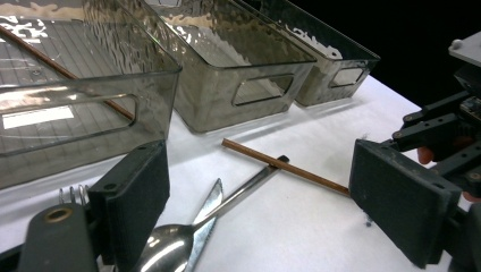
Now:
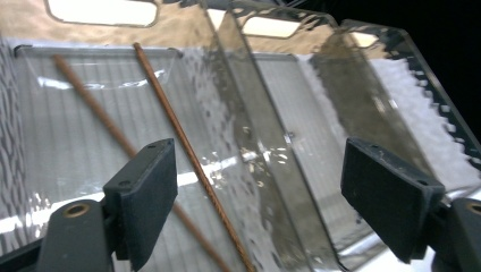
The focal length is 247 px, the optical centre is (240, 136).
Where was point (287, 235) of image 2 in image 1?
[160, 57]
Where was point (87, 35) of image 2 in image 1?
out of view
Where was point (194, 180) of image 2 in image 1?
hidden
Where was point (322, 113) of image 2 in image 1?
[226, 54]
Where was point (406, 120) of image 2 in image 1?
hidden
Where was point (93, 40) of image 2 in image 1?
out of view
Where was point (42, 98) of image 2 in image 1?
out of view
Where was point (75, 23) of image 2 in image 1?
out of view
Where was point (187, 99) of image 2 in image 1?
[91, 44]
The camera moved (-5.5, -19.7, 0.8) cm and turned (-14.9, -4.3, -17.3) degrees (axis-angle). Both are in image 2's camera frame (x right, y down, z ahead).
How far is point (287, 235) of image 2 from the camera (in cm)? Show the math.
Same point in image 1: (160, 57)
Lens distortion: small
Corrected for the turn = (160, 57) rotated by (14.9, 4.3, 17.3) degrees = (211, -40)
Disparity in y = -40 - 235 = -275 px
Pixels from centre = -40 - 136 = -176 px
Depth = (focal length * move down - pixels from centre * move ahead) / disparity = (247 * (-19.7) - (-176) * 0.8) / (-275) = (-4865.9 - (-140.8)) / (-275) = -4725.1 / (-275) = 17.2 cm
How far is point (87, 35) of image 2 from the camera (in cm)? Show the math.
Same point in image 1: out of view, so can't triangulate
Estimated depth: about 23.0 cm
